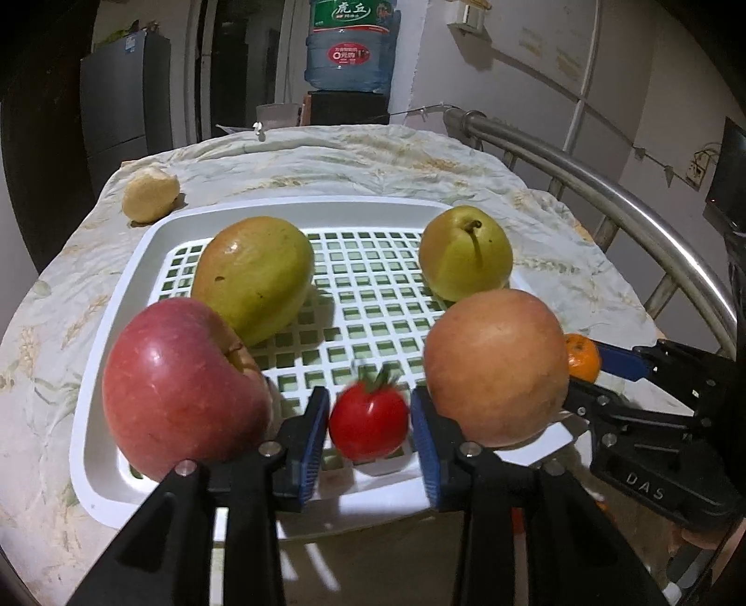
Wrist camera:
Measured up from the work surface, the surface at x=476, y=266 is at 4.8 centimetres.
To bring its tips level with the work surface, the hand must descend 2.7 centimetres.
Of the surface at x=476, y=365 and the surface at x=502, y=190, the surface at x=502, y=190 is lower.
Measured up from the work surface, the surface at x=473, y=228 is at 6.6 centimetres.
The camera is 14.9 centimetres above the work surface.
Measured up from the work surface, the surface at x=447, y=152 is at 1.6 centimetres.
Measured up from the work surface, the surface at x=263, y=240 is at 6.7 centimetres.
